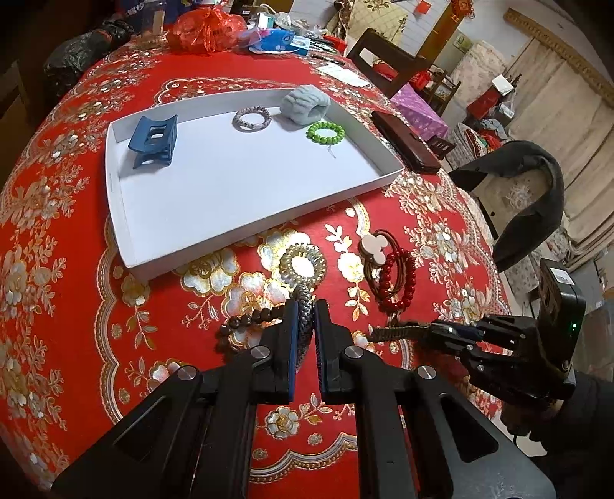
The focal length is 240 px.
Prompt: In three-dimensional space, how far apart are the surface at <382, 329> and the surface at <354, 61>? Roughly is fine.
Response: About 98 centimetres.

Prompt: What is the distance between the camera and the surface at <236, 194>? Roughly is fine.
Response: Approximately 22 centimetres.

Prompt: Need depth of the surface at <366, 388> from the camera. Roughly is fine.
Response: The surface at <366, 388> sits about 6 centimetres away.

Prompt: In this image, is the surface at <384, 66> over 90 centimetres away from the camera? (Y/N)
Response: Y

